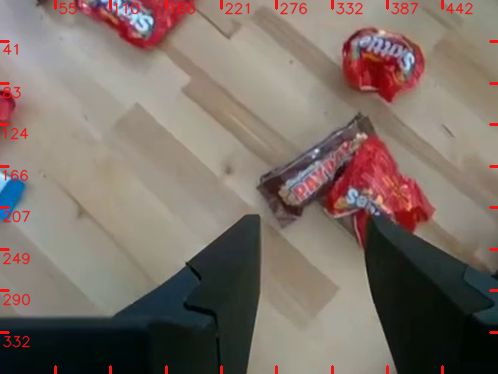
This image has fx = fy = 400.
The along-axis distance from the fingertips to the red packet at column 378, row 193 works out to 0.162 meters.
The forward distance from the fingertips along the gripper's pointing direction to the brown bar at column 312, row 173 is 0.173 meters.
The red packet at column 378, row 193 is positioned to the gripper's right.
